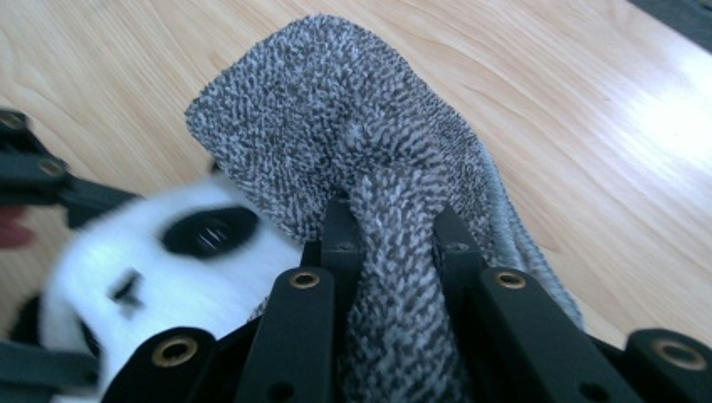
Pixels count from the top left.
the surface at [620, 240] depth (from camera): 202 millimetres
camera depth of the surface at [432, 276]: 75 millimetres
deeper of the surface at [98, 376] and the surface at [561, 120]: The surface at [561, 120]
